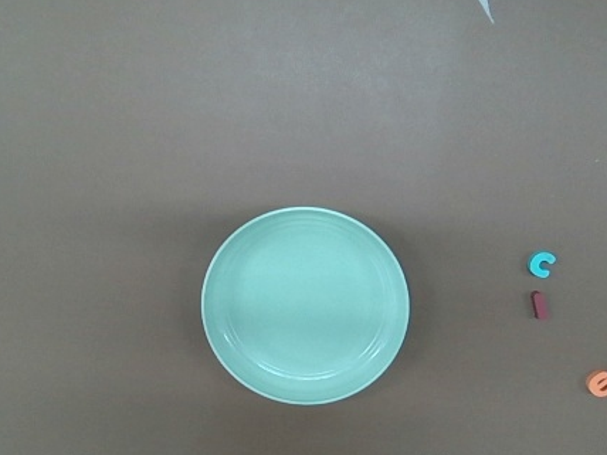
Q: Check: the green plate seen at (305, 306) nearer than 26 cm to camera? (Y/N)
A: N.
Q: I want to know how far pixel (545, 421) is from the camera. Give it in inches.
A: 21.9 in.
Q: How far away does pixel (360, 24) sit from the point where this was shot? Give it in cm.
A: 50.0 cm.
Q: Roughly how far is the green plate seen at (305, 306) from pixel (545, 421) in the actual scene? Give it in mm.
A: 276 mm.
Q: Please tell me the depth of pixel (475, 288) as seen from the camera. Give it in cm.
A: 53.6 cm.
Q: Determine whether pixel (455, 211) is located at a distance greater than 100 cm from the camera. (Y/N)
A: N.
